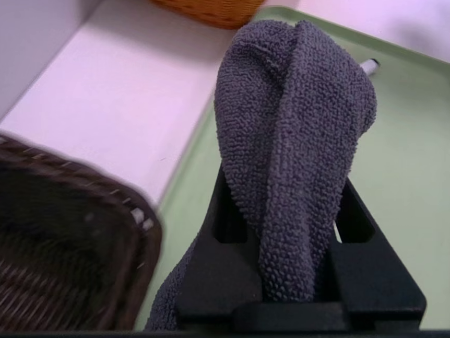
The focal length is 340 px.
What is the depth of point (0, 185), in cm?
19.8
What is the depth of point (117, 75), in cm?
33.8
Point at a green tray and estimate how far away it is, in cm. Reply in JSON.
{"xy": [414, 172], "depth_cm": 32.5}
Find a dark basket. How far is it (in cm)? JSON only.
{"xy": [38, 234], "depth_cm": 23.9}
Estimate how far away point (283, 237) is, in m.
0.075
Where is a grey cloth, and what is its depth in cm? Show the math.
Location: (296, 99)
Edges: (217, 137), (345, 179)
Apparent span = √((345 - 217)² + (179 - 137)²) = 135 px
Real span ≈ 3.6 cm
Depth = focal length · real span / apparent span = 340 · 3.6 / 135 = 9.1 cm
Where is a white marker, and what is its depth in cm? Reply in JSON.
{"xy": [372, 62], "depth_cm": 36.3}
